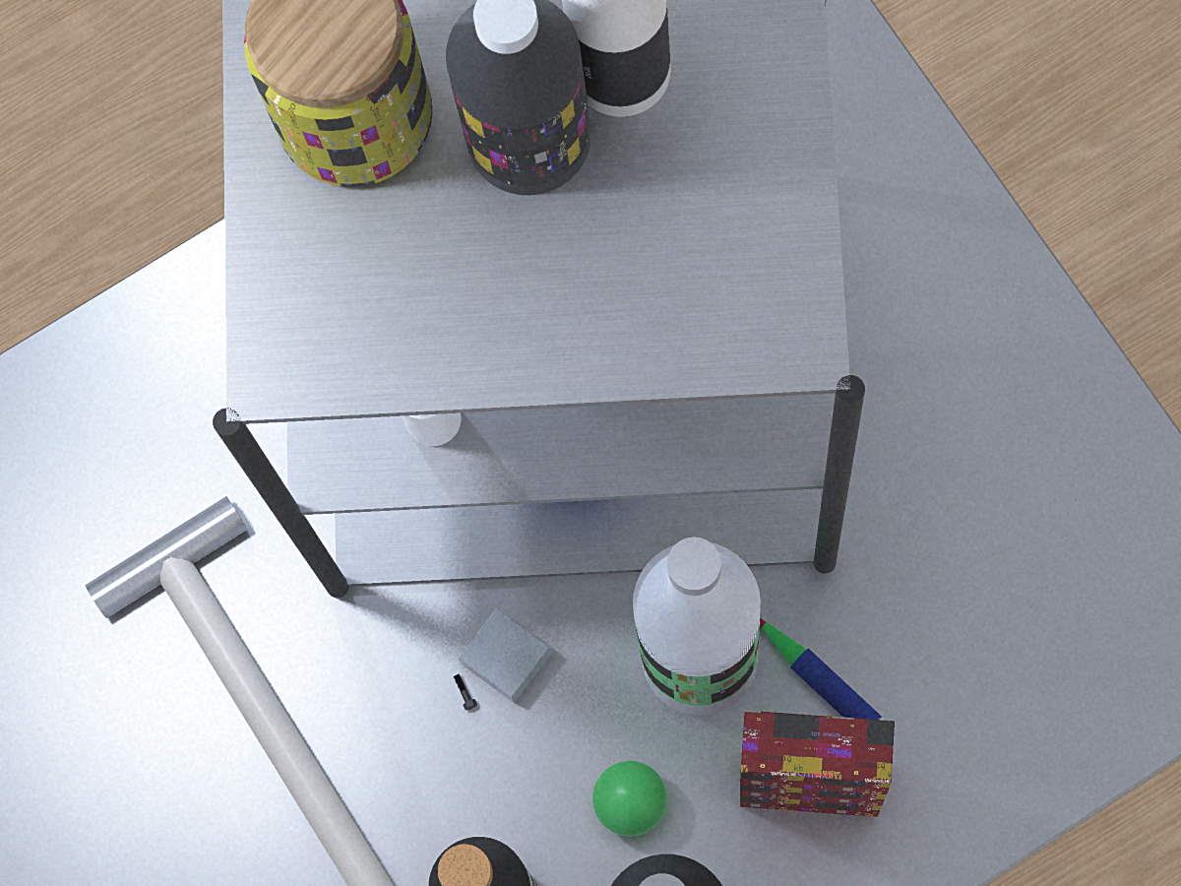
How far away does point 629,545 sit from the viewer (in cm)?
190.6

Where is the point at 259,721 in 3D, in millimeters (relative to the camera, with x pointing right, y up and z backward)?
(-215, -181, -1871)

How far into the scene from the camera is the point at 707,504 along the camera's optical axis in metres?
1.911

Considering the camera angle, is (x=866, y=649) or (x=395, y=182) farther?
(x=866, y=649)

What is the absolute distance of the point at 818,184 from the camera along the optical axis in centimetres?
151.3

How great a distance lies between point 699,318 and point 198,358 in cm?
56.4

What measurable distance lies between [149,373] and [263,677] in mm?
230

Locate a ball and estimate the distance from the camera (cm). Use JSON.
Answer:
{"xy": [629, 798], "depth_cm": 182.4}

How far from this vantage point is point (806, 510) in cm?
190.6

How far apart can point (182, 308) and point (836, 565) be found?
1.569 ft

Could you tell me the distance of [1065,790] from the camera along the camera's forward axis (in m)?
1.860

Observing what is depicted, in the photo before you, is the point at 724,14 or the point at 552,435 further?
the point at 552,435

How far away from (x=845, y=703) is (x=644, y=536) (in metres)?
0.174

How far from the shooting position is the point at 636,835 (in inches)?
72.53

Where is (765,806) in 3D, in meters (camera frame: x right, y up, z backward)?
(0.112, -0.234, -1.855)

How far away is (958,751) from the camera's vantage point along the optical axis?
6.134 ft

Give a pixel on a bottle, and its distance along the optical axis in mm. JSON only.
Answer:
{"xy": [520, 94], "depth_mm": 1398}

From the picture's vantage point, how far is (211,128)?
2912 mm

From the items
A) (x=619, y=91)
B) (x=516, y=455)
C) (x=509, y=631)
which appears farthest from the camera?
(x=509, y=631)
